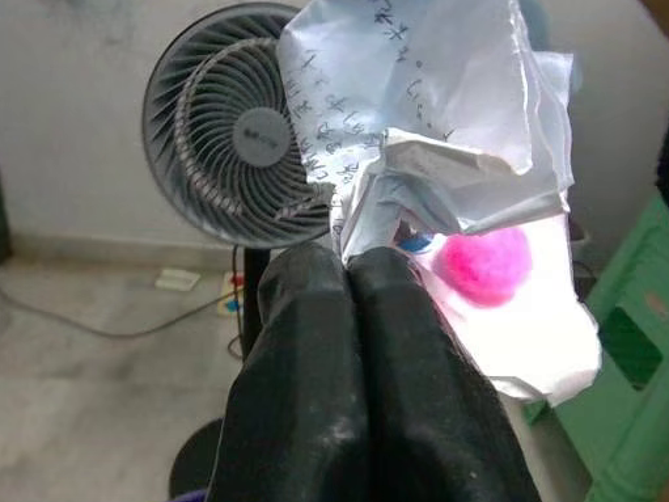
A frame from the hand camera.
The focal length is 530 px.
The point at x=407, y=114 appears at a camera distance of 0.129m.
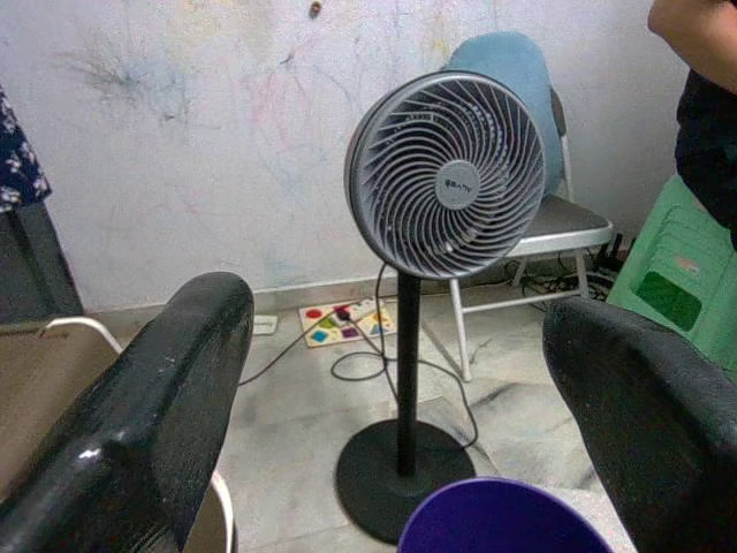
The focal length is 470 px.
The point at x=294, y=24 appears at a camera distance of 1.125m.
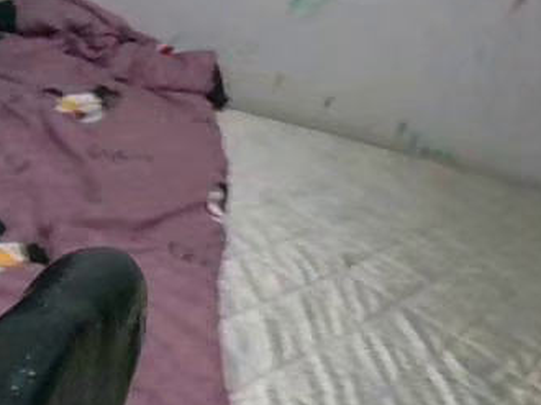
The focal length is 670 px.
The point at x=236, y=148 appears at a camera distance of 1.203m.
